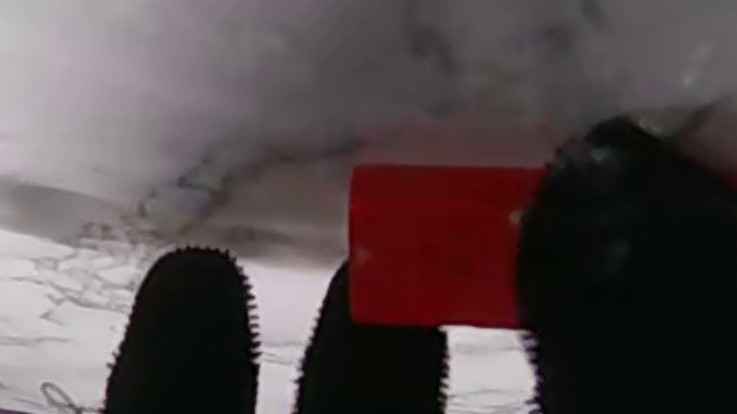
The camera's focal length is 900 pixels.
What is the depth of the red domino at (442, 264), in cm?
10.1
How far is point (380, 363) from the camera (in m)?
0.109
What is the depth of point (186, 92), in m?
0.090
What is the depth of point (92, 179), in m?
0.118
